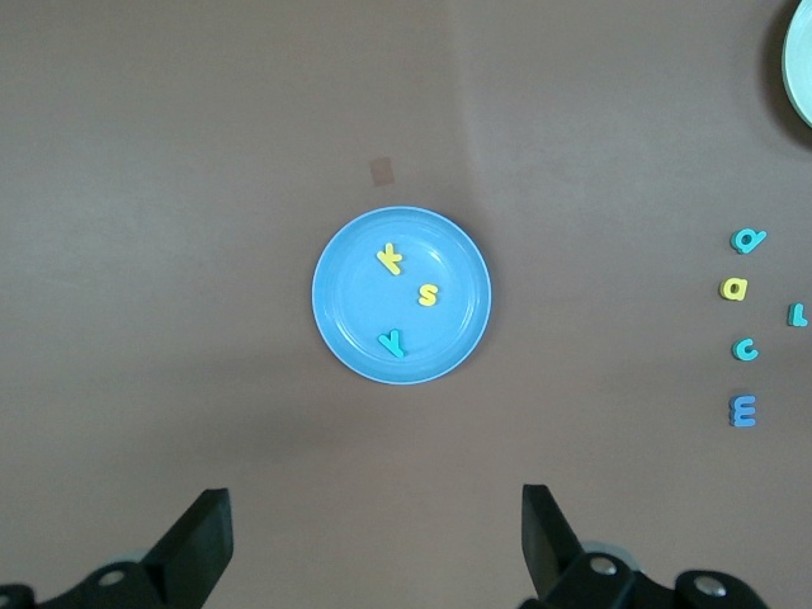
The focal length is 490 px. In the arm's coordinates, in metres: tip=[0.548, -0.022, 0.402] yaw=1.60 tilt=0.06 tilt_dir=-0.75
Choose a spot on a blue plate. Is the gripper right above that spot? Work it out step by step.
Blue plate: pixel (343, 273)
Going straight down, the gripper lands at: (415, 319)
Gap right in the image ~ -0.080 m
Gap up in the image ~ 0.053 m
Image right, in the arm's axes = (cos(yaw), sin(yaw)) = (cos(1.60), sin(1.60)) = (-0.029, 1.000)
Image up, in the arm's axes = (-sin(yaw), cos(yaw)) = (-1.000, -0.029)
Move = gap right * image right + gap up * image up = -0.080 * (-0.029, 1.000) + 0.053 * (-1.000, -0.029) = (-0.051, -0.082) m
Goal = tip + move = (0.548, -0.022) + (-0.051, -0.082) = (0.497, -0.104) m
Length of the move = sqrt((-0.051)**2 + (-0.082)**2) = 0.097 m
Lined up (within 0.02 m)? 0.097 >= 0.02, so no
